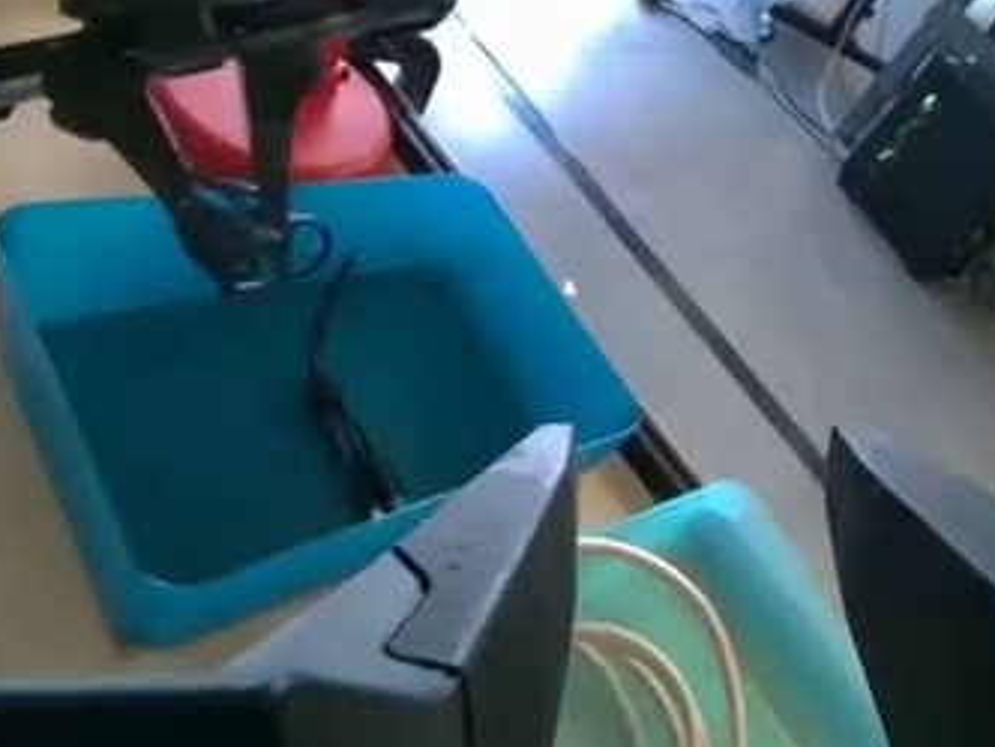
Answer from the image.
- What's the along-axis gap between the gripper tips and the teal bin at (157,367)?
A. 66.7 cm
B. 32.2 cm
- B.
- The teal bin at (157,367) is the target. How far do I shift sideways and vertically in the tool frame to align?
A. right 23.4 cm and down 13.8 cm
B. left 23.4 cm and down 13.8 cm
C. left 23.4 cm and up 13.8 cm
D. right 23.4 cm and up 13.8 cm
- B.
